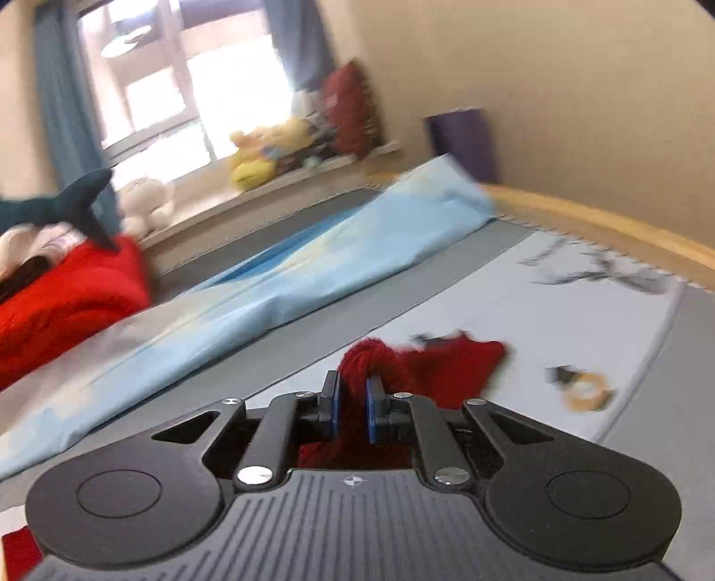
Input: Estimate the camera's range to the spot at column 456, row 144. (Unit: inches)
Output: 38.6 in
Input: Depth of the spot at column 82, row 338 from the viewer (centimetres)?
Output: 51.3 cm
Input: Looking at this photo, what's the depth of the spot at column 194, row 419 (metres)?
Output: 0.078 m
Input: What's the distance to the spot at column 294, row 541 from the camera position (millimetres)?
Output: 41 mm
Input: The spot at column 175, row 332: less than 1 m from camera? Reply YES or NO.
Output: YES
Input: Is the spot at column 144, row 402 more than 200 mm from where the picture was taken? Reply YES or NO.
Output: YES
